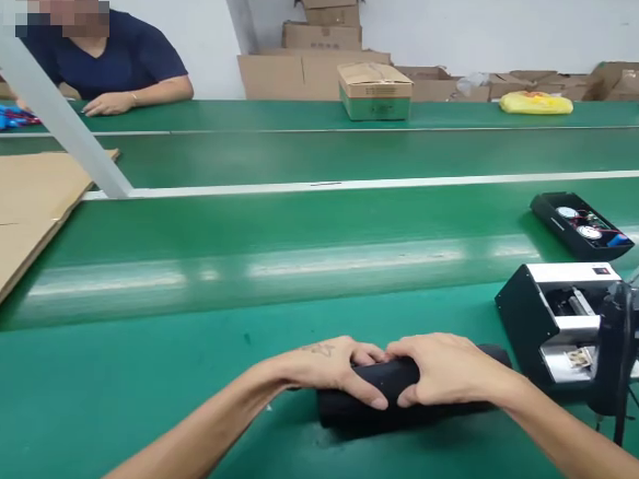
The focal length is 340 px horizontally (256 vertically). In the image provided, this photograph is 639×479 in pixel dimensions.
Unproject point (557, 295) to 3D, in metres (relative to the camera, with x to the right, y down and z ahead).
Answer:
(0.333, 0.106, 0.428)

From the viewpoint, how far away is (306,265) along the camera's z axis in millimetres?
655

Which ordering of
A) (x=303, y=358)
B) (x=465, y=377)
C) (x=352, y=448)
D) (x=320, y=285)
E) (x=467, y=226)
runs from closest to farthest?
(x=465, y=377), (x=303, y=358), (x=352, y=448), (x=320, y=285), (x=467, y=226)

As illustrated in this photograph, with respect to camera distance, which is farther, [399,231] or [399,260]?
[399,231]

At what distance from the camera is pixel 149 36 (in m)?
1.34

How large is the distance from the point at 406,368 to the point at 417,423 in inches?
4.91

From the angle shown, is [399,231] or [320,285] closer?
[320,285]

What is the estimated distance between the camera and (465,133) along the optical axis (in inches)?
43.62

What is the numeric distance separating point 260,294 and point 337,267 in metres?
0.14

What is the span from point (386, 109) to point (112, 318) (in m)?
1.05

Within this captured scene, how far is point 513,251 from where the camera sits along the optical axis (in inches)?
24.63

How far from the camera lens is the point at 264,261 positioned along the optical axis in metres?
0.68

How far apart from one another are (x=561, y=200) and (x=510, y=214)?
14.2 centimetres

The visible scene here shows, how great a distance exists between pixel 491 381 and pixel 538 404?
4.4 centimetres

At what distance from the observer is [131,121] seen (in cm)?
134.9

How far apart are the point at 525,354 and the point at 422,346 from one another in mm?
199

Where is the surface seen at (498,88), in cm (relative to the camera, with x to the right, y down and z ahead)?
(139.4, -158.4, 241.9)

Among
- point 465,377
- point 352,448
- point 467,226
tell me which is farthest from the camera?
point 467,226

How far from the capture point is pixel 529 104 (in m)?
1.18

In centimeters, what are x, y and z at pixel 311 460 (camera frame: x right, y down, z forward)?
(-0.5, 34.2, 42.5)

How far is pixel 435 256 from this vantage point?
63.3 cm

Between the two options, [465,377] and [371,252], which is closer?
[465,377]

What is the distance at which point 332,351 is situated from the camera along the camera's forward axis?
1.267 ft
